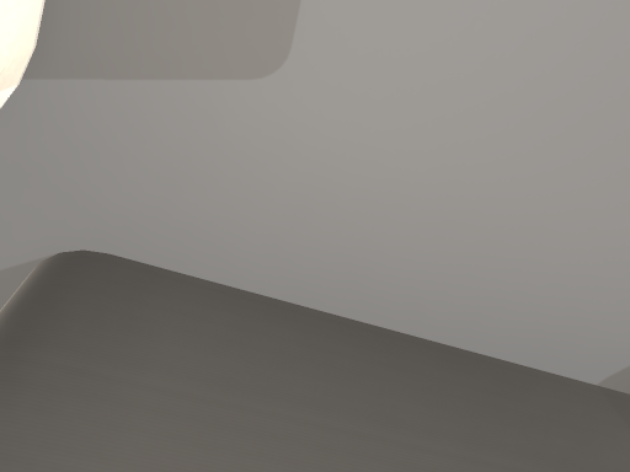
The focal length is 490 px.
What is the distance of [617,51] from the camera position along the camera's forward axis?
0.229 feet

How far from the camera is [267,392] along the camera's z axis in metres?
0.08

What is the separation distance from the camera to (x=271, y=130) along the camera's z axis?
77 millimetres

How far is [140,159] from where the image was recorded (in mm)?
80

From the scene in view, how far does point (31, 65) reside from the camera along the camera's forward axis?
0.07 metres

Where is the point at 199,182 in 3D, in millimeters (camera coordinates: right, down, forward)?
(-19, -9, 82)

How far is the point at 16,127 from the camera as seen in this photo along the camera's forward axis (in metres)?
0.08

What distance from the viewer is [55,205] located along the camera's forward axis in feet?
0.28

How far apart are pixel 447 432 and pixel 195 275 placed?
53 millimetres

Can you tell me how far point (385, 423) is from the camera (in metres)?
0.08

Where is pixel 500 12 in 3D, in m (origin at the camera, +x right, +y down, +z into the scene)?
(0.025, -0.031, 0.067)

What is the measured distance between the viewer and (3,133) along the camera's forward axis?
0.254ft

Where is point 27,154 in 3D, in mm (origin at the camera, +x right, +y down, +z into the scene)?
(-46, -13, 79)
